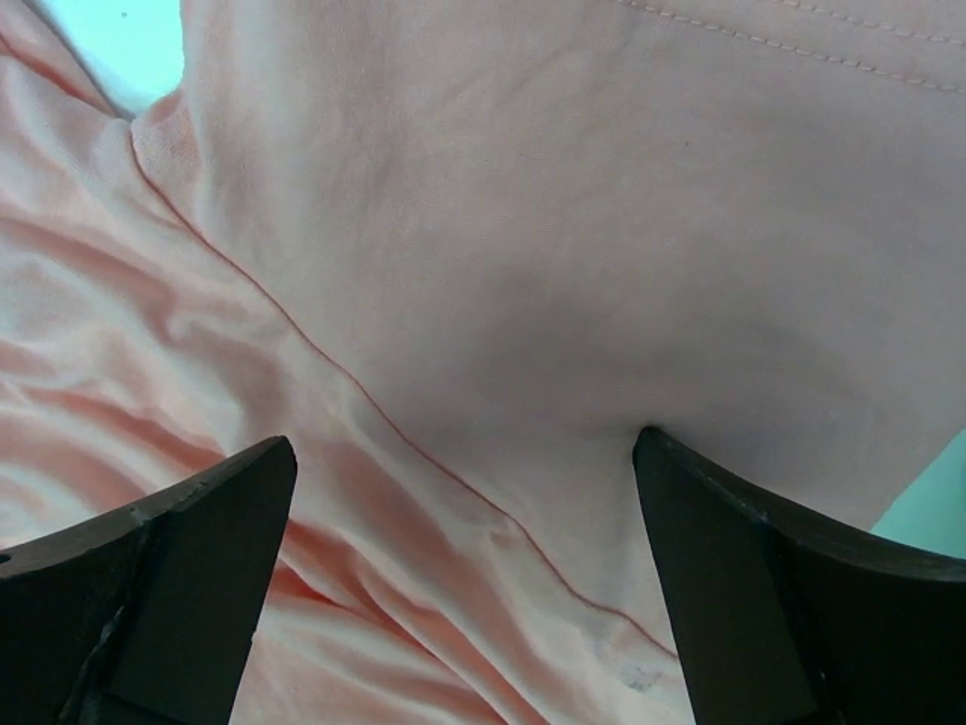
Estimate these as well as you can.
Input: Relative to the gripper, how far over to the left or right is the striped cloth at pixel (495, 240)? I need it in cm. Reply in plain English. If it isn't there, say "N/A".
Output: N/A
Input: Can you see the pink cloth?
Output: yes
